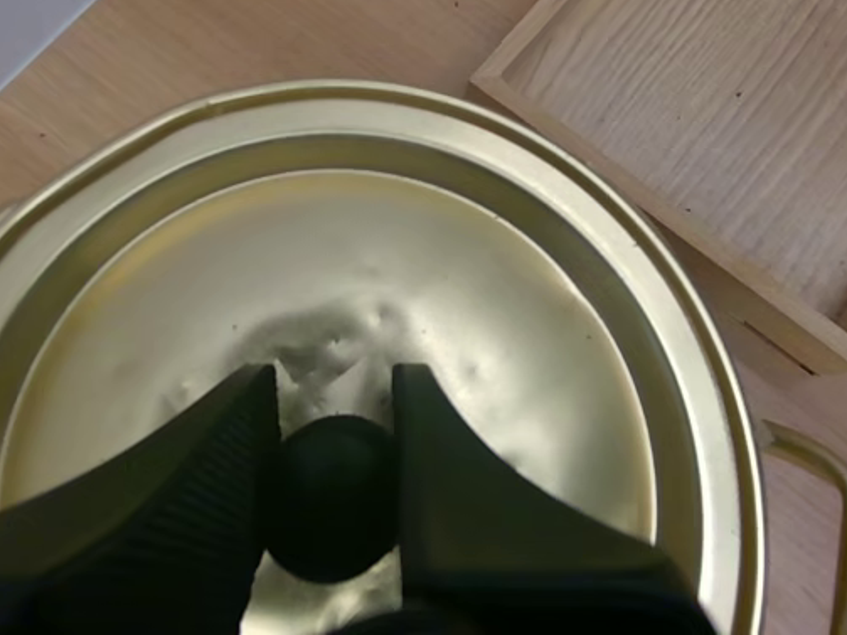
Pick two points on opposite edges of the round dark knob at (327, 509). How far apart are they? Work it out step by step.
Actual size ≈ 2.7 cm
Endpoints: (327, 418), (327, 583)
Size in the image = 583 - 418 = 165 px
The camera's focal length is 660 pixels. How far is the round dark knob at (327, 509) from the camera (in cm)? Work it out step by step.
Distance from the camera = focal length × actual size / size in the image = 660 × 2.7 / 165 = 10.8 cm
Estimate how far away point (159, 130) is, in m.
0.138
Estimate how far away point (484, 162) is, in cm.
14.2
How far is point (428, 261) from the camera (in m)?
0.144
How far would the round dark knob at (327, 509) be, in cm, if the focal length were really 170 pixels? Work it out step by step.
Distance from the camera = focal length × actual size / size in the image = 170 × 2.7 / 165 = 2.8 cm
